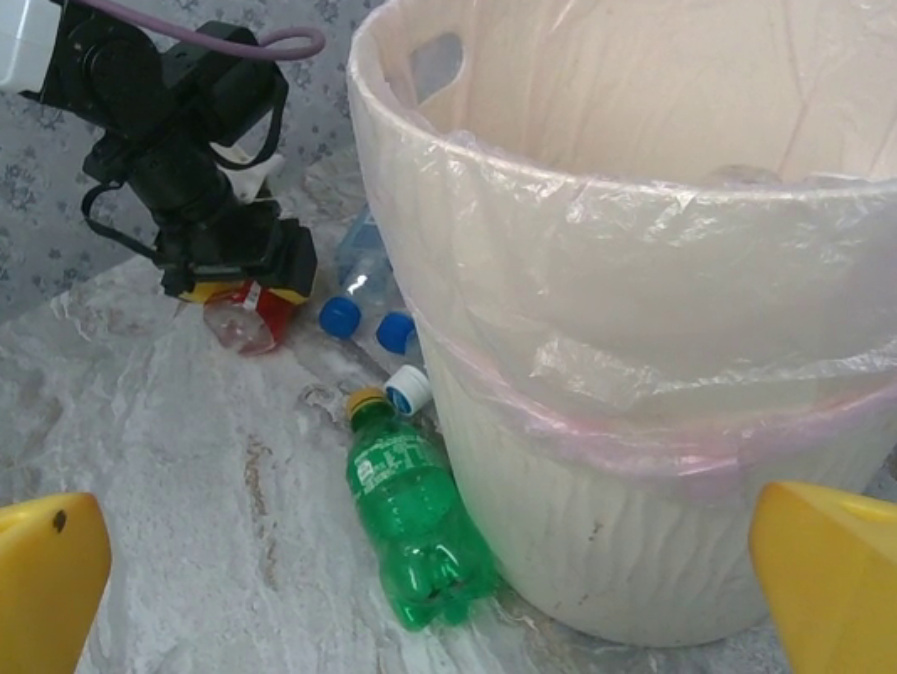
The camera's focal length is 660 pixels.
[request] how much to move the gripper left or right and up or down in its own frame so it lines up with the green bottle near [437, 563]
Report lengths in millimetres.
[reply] 8 right / 214 down
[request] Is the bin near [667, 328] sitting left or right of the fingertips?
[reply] right
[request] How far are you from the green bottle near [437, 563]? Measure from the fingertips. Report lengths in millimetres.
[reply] 278
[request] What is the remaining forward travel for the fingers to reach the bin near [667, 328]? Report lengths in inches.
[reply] 3
